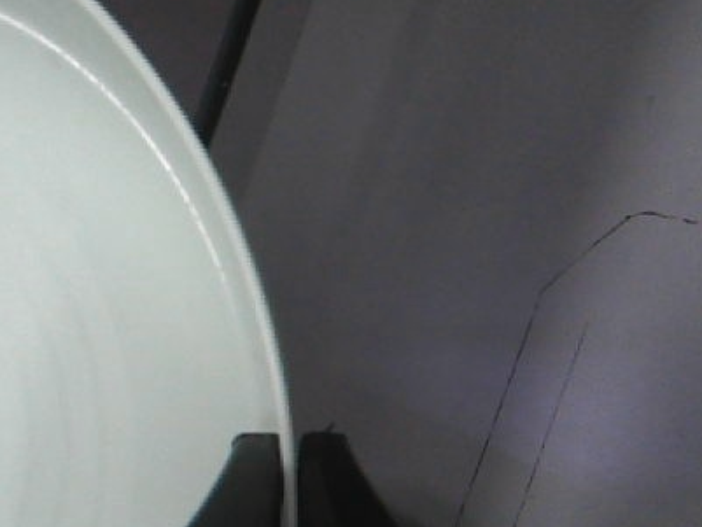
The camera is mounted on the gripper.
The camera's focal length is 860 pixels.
**Question:** How far is the point at (443, 98) from me, looking through this camera in mm? A rough figure will do.
**Answer:** 1218 millimeters

**Question:** Please verify whether the lens is less than 400 millimeters from the point at (688, 219). Yes or no?
**Answer:** no

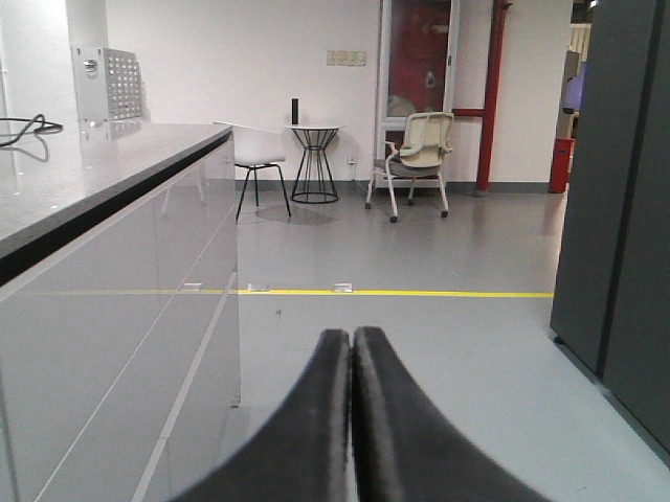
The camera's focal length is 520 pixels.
**Question:** How far is the point at (416, 314) from me, looking through this camera in mm? A rough figure will do.
**Answer:** 2521 millimeters

**Question:** Please verify whether the lens is less than 600 millimeters from the point at (219, 210). Yes or no?
**Answer:** no

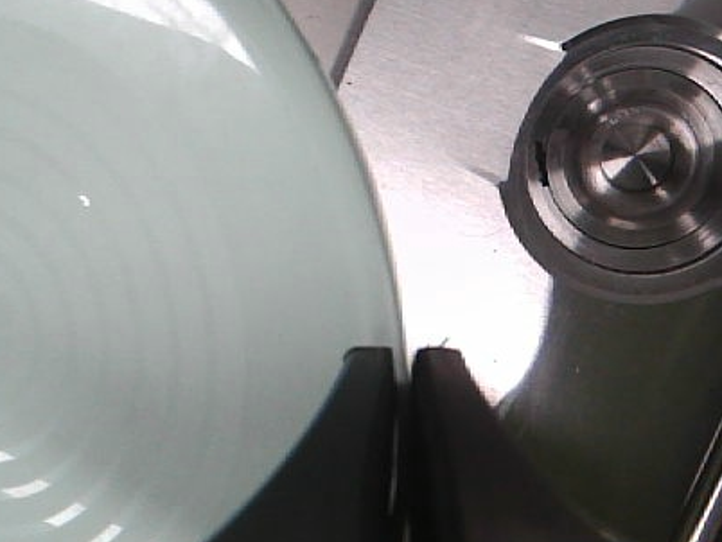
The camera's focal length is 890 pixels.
**Question:** How far is the point at (87, 530) from me, looking through this camera in mm? A rough figure will do.
**Answer:** 158 millimeters

**Question:** Please verify whether the lens is less than 690 millimeters from the round steel drain at (640, 160). Yes or no?
**Answer:** yes

